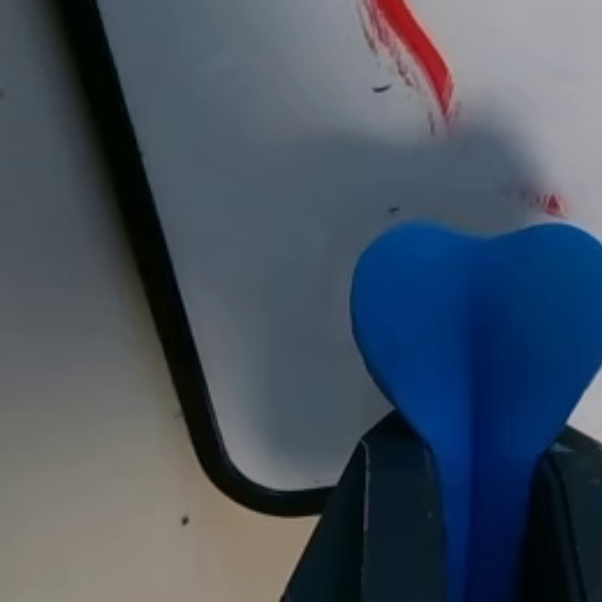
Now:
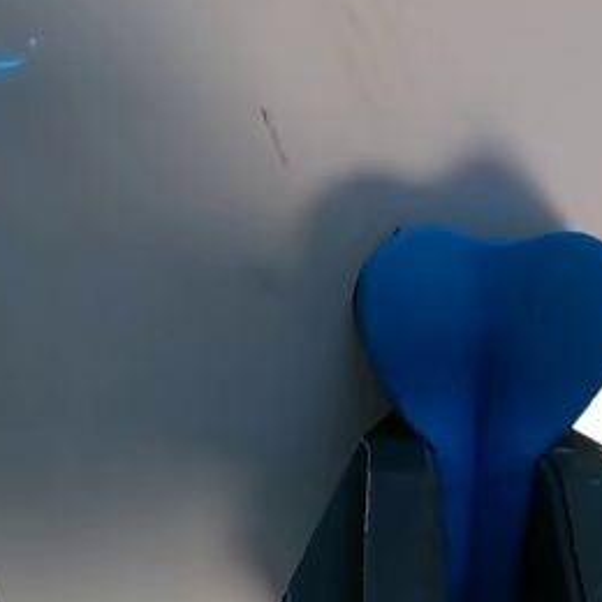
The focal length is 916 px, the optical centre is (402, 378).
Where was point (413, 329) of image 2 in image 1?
moved
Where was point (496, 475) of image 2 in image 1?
moved
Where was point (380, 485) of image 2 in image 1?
on the gripper
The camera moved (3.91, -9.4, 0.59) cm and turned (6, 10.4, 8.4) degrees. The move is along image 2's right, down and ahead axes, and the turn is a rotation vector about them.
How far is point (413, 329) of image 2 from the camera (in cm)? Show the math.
Same point in image 1: it moved, so can't triangulate
Depth ≈ 11.3 cm
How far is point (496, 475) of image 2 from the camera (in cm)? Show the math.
Same point in image 1: it moved, so can't triangulate
Depth ≈ 11.0 cm
